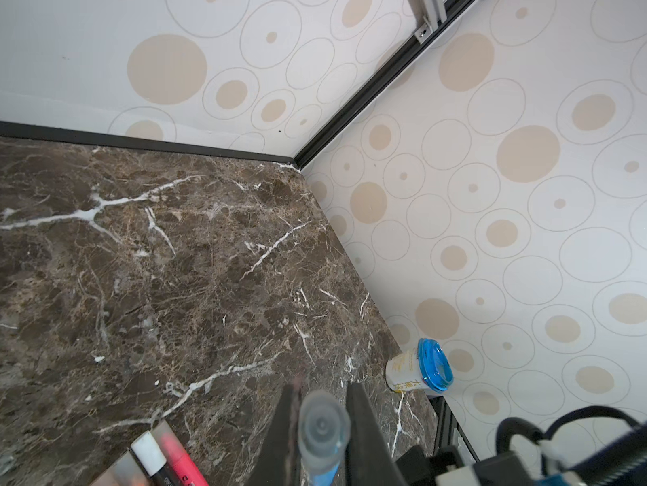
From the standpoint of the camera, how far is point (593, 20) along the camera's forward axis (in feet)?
1.59

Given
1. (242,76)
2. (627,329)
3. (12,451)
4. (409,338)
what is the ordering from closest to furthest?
(12,451), (242,76), (627,329), (409,338)

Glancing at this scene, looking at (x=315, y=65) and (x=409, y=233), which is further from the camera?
(x=409, y=233)

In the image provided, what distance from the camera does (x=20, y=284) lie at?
0.24m

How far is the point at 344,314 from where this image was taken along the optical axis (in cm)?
57.8

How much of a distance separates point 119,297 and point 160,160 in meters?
0.21

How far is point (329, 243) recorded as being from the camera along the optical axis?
670 mm

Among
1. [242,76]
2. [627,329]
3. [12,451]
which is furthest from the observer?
[627,329]

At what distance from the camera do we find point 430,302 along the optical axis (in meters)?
0.71

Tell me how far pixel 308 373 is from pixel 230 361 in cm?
13.7

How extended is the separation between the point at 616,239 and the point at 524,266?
15.0 centimetres

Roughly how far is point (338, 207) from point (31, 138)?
0.61m

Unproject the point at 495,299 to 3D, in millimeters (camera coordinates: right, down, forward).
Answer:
(401, 124, 634)

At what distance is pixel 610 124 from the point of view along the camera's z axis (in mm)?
494

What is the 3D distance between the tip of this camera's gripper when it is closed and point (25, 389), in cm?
27.0

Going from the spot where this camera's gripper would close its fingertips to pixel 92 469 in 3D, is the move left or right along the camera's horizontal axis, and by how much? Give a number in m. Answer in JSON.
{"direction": "left", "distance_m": 0.189}

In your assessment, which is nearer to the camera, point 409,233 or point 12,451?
point 12,451

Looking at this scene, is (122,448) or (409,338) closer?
(122,448)

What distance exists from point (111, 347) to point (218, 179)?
0.988 ft

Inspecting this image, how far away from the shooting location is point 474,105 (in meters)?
0.59

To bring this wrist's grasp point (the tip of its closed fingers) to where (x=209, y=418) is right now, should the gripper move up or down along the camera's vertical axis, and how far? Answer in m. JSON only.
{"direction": "down", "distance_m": 0.131}

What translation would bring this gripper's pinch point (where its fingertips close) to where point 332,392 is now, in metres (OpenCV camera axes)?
(0.015, 0.182, 0.355)

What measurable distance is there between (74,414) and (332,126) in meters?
0.70

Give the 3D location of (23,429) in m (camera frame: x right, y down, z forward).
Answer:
(-0.228, 0.132, 0.204)

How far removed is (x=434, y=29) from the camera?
0.57 m

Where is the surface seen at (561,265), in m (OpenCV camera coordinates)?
(0.493, 0.043, 0.564)

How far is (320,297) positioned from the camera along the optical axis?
21.39 inches
